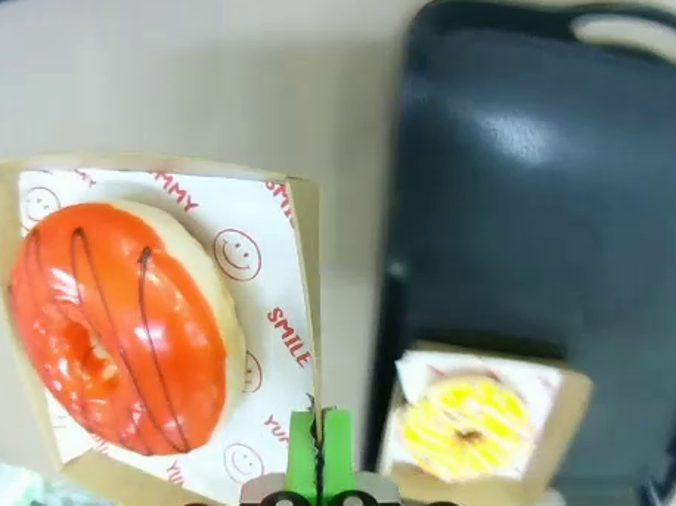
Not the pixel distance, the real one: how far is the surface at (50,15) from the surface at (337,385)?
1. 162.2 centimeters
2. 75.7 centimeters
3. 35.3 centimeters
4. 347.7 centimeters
3. 35.3 centimeters
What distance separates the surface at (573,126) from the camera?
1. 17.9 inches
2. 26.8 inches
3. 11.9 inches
3. 11.9 inches
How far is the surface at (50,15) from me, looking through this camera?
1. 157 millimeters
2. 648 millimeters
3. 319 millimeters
3. 319 millimeters
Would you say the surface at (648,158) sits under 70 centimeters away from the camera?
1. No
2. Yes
2. Yes
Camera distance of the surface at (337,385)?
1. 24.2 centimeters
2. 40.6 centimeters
2. 40.6 centimeters
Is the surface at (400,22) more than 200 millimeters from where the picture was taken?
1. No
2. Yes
2. Yes
